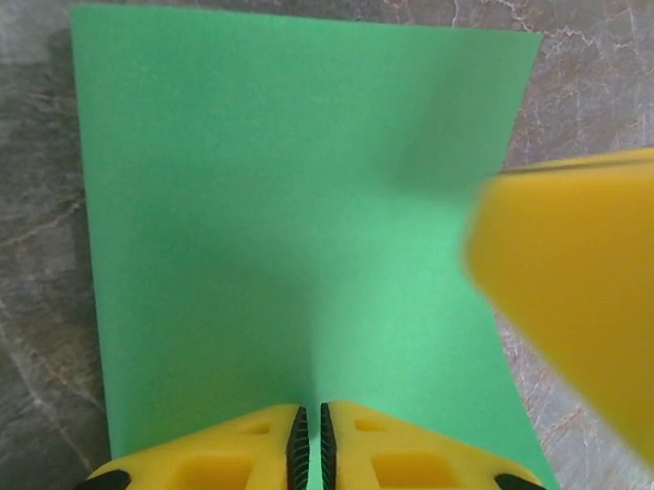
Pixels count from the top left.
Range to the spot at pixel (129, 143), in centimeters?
6.2 cm or so.
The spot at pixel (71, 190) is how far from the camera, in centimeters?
6.2 cm or so.
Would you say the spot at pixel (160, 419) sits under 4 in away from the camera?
yes
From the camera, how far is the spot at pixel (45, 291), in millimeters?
The spot at pixel (45, 291) sits about 62 mm away.
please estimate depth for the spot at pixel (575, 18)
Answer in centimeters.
The depth is 12.8 cm.
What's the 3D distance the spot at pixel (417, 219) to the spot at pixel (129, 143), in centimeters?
Close to 6.0 cm.
